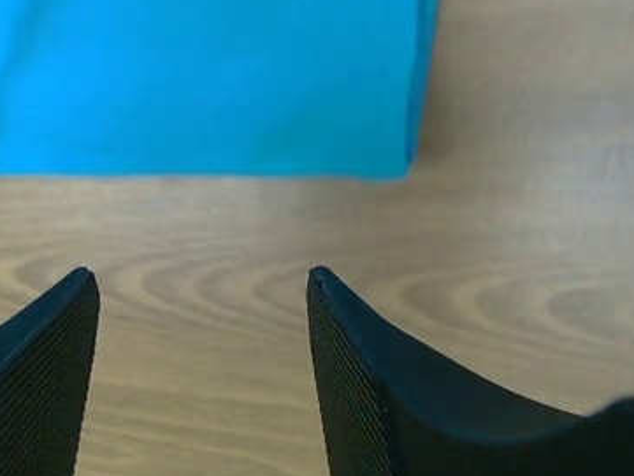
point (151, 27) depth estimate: 0.198m
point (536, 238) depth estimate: 0.204m
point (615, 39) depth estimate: 0.181m
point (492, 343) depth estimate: 0.219m
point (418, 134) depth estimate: 0.198m
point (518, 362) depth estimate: 0.220m
